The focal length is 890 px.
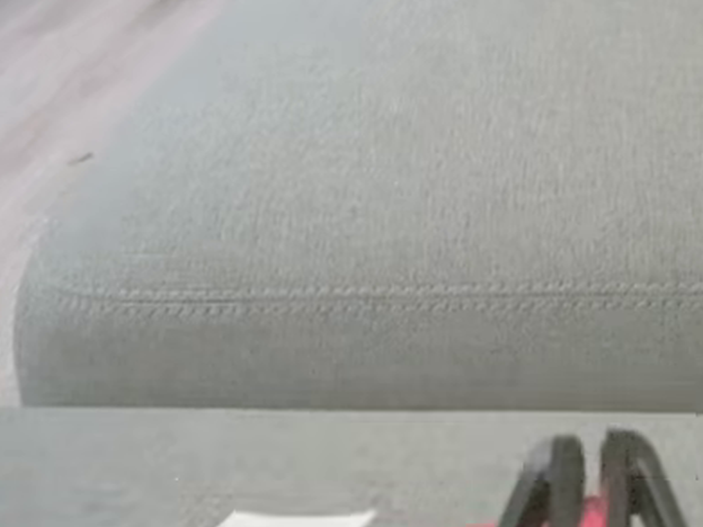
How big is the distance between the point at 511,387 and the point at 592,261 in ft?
0.222

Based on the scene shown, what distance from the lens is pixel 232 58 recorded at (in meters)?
0.603

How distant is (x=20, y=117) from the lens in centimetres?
153.0

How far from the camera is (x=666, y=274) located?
37.8cm

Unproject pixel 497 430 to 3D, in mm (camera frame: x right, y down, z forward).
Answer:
(48, 56, 294)

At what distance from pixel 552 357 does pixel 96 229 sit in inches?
9.27

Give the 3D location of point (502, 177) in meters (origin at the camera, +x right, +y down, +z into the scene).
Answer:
(0.072, -0.042, 0.434)

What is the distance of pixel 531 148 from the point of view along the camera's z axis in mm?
446

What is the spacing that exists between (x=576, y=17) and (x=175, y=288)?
294mm

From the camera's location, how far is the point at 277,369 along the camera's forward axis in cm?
42.5

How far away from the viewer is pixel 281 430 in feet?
1.022

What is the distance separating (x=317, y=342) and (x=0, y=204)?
3.211 ft

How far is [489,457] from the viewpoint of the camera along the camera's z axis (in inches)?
10.83

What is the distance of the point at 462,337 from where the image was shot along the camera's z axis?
1.312 feet

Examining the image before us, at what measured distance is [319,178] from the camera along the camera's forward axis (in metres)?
0.463

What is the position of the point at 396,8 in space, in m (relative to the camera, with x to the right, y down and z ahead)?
(0.032, -0.162, 0.607)
